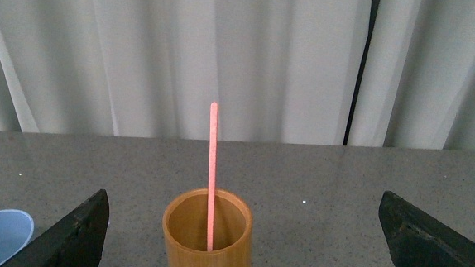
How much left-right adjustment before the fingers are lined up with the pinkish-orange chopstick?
Close to 0.8 cm to the left.
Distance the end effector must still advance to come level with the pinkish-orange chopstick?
Roughly 16.9 cm ahead of the tips.
